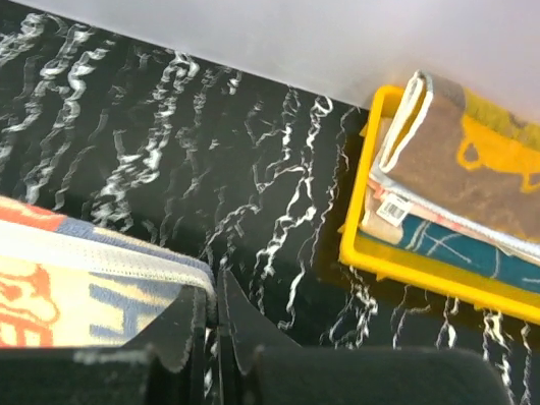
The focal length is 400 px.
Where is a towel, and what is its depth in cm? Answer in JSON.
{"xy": [462, 152], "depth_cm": 42.7}
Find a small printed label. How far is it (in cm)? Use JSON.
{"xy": [393, 210], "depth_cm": 46.5}
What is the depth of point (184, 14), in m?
0.53
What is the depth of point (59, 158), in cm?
52.9
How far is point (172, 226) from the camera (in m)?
0.51
